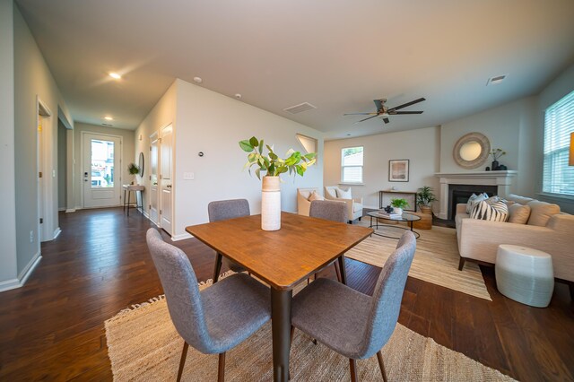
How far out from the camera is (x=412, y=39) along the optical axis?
215 cm

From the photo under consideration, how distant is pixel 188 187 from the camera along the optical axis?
10.6 feet

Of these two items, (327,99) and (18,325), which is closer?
(18,325)

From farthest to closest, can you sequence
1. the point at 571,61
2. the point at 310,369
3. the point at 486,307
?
the point at 571,61 > the point at 486,307 > the point at 310,369

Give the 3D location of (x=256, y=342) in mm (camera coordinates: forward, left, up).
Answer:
(1275, 199, -1001)

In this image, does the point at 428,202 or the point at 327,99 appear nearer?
the point at 327,99

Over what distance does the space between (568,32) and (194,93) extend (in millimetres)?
4705

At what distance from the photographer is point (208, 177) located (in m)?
3.45

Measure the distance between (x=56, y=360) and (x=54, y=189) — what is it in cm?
357

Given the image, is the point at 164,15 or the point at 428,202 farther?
the point at 428,202

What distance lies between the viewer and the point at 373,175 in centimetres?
659

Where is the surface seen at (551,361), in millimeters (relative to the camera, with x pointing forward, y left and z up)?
(1142, -1566, -1013)

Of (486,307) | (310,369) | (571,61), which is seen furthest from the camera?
(571,61)

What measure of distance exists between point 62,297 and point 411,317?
292 centimetres

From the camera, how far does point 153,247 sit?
27.4 inches

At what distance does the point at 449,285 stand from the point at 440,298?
0.33 metres

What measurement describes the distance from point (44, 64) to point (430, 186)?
824cm

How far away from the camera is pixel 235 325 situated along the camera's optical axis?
33.4 inches

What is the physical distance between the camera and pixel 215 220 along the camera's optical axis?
1.76 metres

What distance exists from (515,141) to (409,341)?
5298mm

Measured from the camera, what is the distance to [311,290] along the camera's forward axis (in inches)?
43.4

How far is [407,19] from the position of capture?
6.16ft

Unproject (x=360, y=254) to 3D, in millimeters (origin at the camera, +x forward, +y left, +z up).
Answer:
(2697, -1036, -886)
